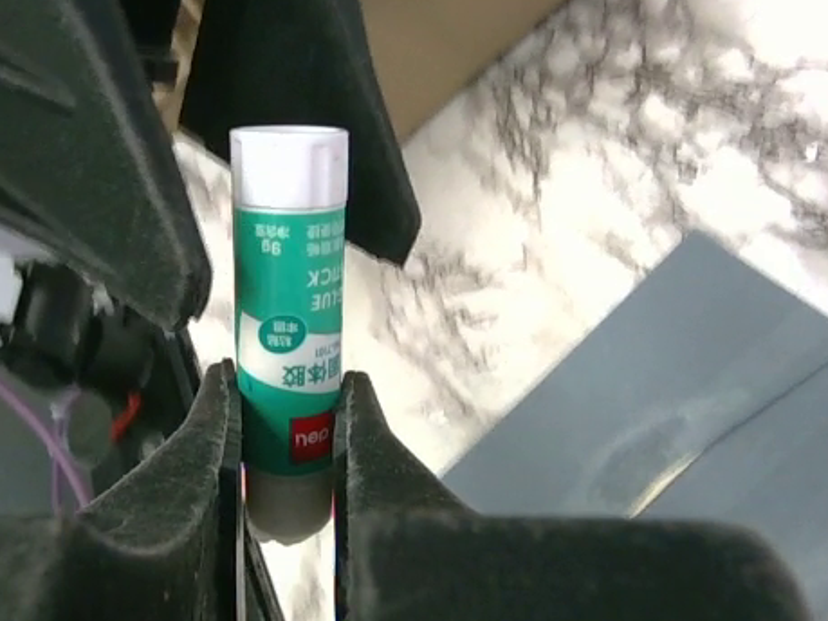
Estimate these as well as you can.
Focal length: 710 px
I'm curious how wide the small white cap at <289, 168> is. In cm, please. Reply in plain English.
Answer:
Close to 1.3cm.
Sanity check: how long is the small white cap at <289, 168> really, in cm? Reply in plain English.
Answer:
Roughly 1.8cm.
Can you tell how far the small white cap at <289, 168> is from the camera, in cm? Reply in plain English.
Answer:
It's 10.8cm away.
